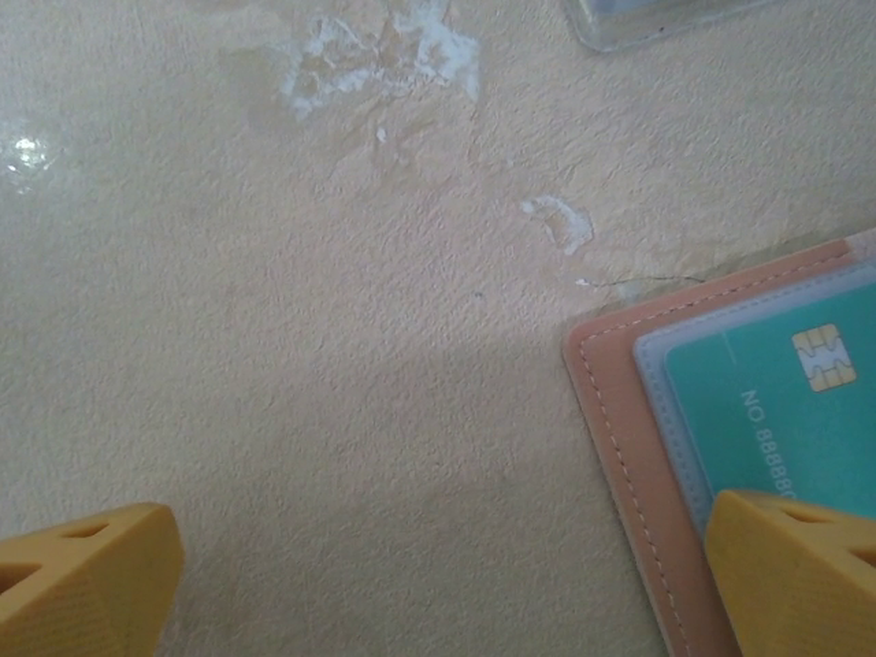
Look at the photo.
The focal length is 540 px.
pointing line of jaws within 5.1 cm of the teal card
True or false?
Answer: false
